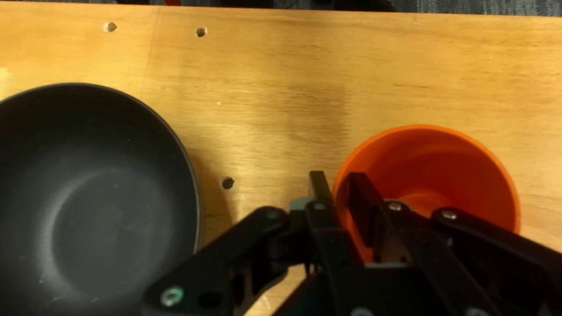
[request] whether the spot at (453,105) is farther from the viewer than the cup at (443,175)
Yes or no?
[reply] yes
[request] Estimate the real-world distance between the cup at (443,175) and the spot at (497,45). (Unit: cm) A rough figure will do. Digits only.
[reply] 14
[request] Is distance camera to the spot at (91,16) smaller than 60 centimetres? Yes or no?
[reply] yes
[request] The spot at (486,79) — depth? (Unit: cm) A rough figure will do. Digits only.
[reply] 25
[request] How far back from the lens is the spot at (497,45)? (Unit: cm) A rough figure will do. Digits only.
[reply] 25
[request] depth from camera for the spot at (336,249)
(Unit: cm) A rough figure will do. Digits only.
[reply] 9
